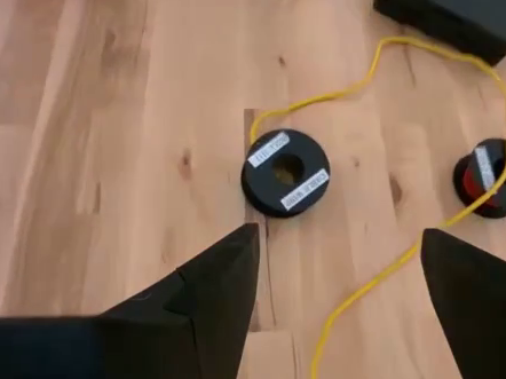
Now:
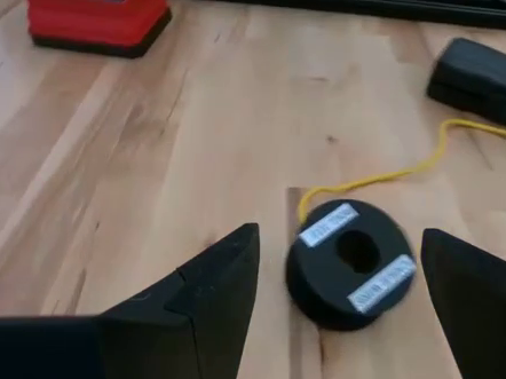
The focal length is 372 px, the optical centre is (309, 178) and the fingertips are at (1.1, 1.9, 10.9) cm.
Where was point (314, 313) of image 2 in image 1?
[259, 208]
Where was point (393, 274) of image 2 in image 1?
[313, 183]
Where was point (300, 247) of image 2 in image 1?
[248, 167]
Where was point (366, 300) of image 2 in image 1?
[292, 203]
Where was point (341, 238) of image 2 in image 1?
[277, 159]
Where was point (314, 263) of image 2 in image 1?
[257, 178]
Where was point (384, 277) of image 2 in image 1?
[306, 186]
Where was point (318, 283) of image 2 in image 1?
[259, 192]
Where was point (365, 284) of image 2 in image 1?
[293, 191]
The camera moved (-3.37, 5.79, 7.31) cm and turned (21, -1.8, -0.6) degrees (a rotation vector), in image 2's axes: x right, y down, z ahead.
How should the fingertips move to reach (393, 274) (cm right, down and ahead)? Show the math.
Match in image 1: (313, 183)
Lens distortion: small
Corrected for the turn = (313, 183) rotated by (-21, 1.8, 0.6) degrees = (325, 327)
Disparity in x = 325 - 393 = -68 px
Pixels from centre = 325 - 309 = 16 px
Depth = (focal length * move right - pixels from centre * move ahead) / disparity = (372 * (-3.37) - 16 * 7.31) / (-68) = (-1253.64 - 116.96) / (-68) = -1370.6 / (-68) = 20.2 cm
Right of the camera = (x - centre x) * depth / focal length = (393 - 309) * 20.2 / 372 = 4.6 cm
Down from the camera = (y - centre y) * depth / focal length = (274 - 178) * 20.2 / 372 = 5.2 cm
Offset = (right, down, depth) - fingertips = (4.6, 5.2, 20.2) - (1.1, 1.9, 10.9) = (3.5, 3.3, 9.3) cm
Between the fingers? no
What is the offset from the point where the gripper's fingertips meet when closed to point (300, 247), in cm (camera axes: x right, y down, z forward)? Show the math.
Match in image 1: (248, 167)
Lens distortion: small
Corrected for the turn = (248, 167) rotated by (-21, 1.8, 0.6) degrees = (256, 307)
Disparity in y = 307 - 247 = 60 px
Pixels from centre = 307 - 178 = 129 px
Depth = (focal length * move down - pixels from centre * move ahead) / disparity = (372 * 5.79 - 129 * 7.31) / 60 = (2153.88 - 942.99) / 60 = 1210.89 / 60 = 20.2 cm
Right of the camera = (x - centre x) * depth / focal length = (300 - 309) * 20.2 / 372 = -0.5 cm
Down from the camera = (y - centre y) * depth / focal length = (247 - 178) * 20.2 / 372 = 3.7 cm
Offset = (right, down, depth) - fingertips = (-0.5, 3.7, 20.2) - (1.1, 1.9, 10.9) = (-1.6, 1.8, 9.3) cm
Between the fingers? no
